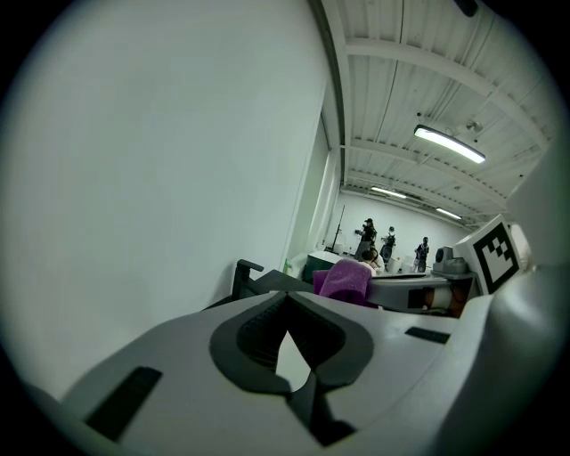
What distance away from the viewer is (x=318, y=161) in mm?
2121

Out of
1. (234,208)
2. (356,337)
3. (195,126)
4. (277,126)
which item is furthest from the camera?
(277,126)

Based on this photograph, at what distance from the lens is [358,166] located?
3531 mm

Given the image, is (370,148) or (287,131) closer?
(287,131)

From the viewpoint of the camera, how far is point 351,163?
3514mm

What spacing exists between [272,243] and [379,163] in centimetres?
386.3

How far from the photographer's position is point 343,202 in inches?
183.30

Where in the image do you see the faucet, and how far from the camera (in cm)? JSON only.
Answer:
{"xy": [245, 275], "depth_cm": 49.9}

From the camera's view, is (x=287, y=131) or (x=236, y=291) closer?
(x=236, y=291)

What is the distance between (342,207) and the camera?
4.663m

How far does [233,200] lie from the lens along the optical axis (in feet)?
1.475

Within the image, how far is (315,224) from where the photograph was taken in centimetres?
261.8

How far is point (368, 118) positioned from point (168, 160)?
284.8 centimetres

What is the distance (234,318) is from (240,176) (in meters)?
0.464

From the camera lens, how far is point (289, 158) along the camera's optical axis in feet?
2.395

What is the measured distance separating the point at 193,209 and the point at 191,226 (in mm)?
47

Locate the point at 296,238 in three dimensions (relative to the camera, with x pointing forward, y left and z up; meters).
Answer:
(2.001, -0.155, -0.167)

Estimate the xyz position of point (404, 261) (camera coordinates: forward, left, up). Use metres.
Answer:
(4.105, -4.585, -1.326)
